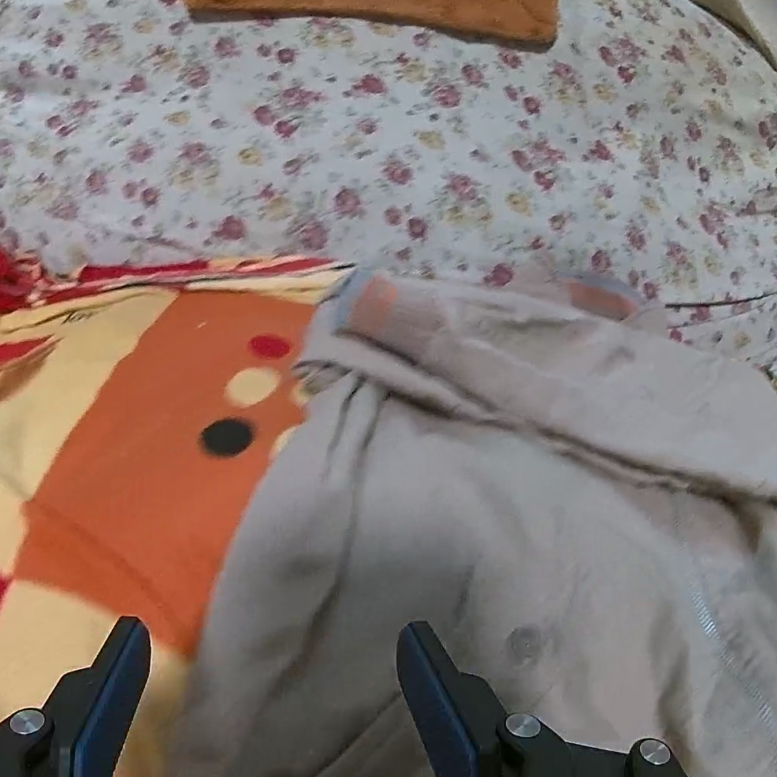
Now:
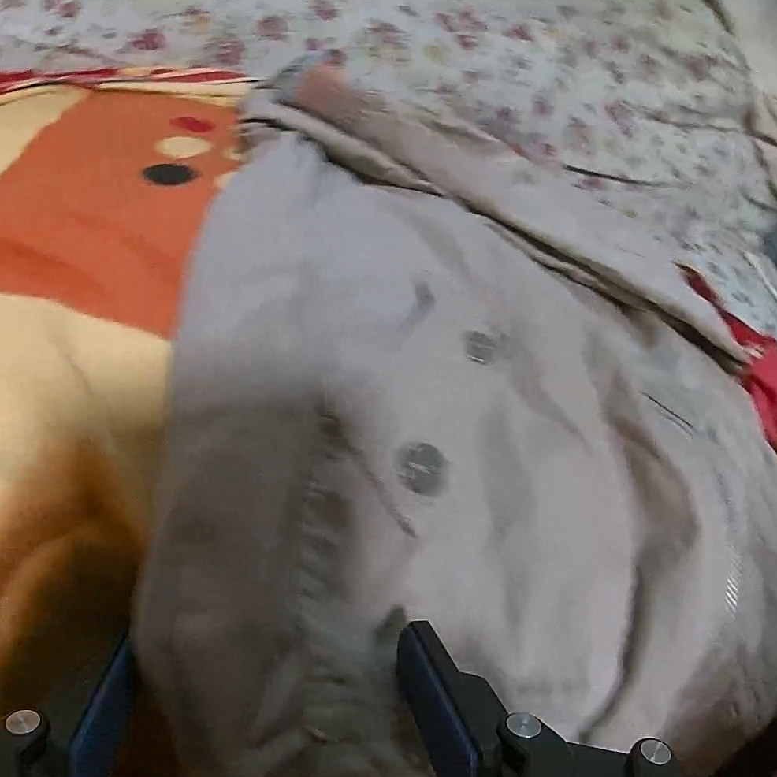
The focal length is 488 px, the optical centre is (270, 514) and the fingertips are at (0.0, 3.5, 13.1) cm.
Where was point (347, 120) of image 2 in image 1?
[409, 345]
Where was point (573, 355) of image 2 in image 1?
[635, 643]
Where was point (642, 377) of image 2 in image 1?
[731, 617]
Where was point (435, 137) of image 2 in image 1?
[503, 354]
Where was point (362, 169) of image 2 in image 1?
[430, 405]
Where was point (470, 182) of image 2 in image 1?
[544, 404]
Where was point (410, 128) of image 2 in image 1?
[471, 350]
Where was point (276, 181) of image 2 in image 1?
[319, 463]
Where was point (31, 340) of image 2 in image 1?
[80, 648]
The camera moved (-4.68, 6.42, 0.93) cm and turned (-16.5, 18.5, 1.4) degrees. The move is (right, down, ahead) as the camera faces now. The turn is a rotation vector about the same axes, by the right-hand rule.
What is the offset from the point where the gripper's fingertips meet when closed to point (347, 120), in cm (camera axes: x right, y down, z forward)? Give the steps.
In image 1: (409, 345)
Lens distortion: too large to triangulate
Estimated depth ≈ 19.8 cm
Right of the camera ≈ 4.2 cm
Down from the camera ≈ -21.4 cm
From the fingertips = (right, down, depth) - fingertips = (4.2, -21.4, 19.8) - (0.0, 3.5, 13.1) = (4.2, -24.9, 6.7) cm
Would closing now pinch that exact spot? no
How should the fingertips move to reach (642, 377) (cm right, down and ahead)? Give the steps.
In image 1: (731, 617)
Lens distortion: too large to triangulate
Estimated depth ≈ 19.8 cm
Right of the camera ≈ 20.0 cm
Down from the camera ≈ -7.4 cm
From the fingertips = (right, down, depth) - fingertips = (20.0, -7.4, 19.8) - (0.0, 3.5, 13.1) = (20.0, -10.9, 6.7) cm
Would closing now pinch that exact spot? no
